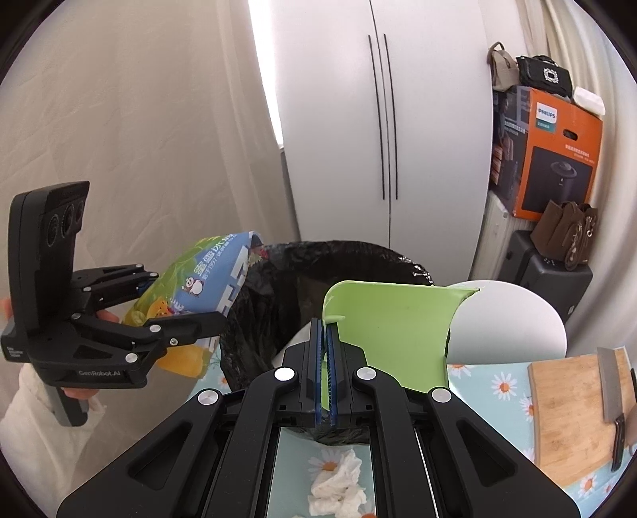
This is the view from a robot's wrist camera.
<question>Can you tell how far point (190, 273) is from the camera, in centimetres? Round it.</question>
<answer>14</answer>
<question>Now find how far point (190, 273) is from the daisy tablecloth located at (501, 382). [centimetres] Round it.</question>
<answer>45</answer>
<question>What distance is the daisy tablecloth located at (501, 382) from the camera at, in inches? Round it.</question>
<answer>11</answer>
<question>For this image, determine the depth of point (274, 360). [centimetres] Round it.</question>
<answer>33</answer>
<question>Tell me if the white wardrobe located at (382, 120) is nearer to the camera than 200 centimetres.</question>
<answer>yes</answer>
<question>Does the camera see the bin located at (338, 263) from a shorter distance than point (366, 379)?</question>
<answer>no</answer>
